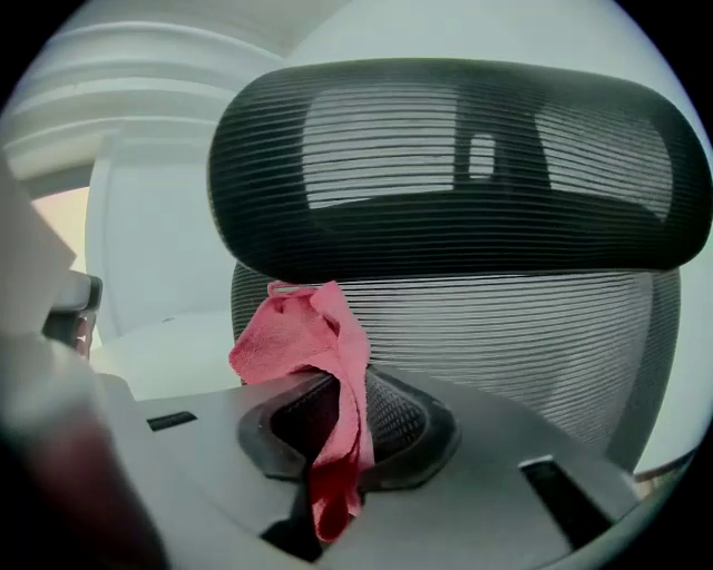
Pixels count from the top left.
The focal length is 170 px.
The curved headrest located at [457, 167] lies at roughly 6.5 cm from the camera.
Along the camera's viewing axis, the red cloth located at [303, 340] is 10.7 cm out.
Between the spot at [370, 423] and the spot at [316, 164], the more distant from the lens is the spot at [370, 423].
